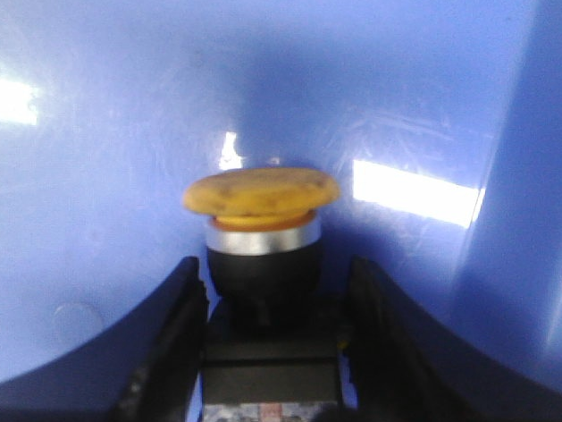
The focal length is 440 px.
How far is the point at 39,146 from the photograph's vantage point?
0.135m

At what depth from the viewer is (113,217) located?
13.7 cm

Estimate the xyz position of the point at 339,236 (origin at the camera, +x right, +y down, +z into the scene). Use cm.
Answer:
(1.7, 0.8, 13.2)

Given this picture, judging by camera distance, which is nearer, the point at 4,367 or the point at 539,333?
the point at 539,333

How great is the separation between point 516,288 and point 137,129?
113mm

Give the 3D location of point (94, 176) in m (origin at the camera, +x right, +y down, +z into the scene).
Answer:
(-0.058, -0.011, 0.136)

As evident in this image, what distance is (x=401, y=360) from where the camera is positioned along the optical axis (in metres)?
0.088

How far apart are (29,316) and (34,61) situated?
8.0 cm

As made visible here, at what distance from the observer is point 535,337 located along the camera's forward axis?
0.105 m

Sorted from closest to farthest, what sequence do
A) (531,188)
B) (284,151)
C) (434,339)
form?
(434,339) < (531,188) < (284,151)

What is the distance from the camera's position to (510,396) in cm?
6.8

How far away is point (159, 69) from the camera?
0.129 meters

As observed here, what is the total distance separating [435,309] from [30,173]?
13.0 cm

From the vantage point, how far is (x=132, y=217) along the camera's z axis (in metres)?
0.137

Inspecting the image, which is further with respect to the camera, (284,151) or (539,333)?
(284,151)

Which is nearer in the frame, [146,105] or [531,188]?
[531,188]

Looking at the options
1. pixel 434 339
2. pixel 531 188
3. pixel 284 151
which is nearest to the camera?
pixel 434 339

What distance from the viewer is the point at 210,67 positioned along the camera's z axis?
0.128m

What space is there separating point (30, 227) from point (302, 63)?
9.9cm

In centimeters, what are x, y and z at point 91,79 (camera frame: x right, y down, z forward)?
(-5.7, -4.0, 13.1)

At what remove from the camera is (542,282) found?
0.104 meters

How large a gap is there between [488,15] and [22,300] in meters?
0.164

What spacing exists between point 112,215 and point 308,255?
6.5 cm
